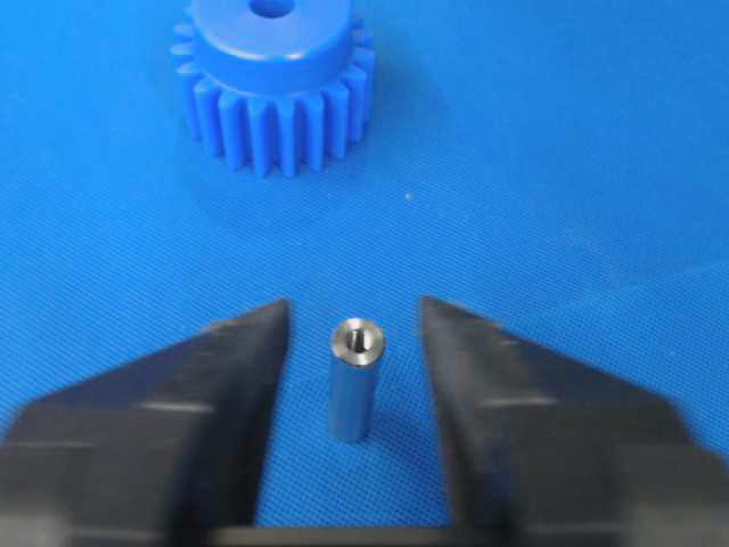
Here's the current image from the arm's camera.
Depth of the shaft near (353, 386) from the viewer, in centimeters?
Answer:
16.7 centimeters.
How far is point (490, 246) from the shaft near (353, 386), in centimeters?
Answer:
9.0 centimeters.
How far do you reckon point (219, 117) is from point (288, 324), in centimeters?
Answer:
11.1 centimeters.
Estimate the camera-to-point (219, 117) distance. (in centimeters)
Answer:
23.5 centimeters.
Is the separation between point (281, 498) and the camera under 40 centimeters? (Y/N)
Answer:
Y.
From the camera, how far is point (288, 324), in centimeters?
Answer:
14.8 centimeters.
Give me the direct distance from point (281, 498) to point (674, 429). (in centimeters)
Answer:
12.9 centimeters.
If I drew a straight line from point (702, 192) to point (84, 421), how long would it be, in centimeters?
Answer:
23.2 centimeters.
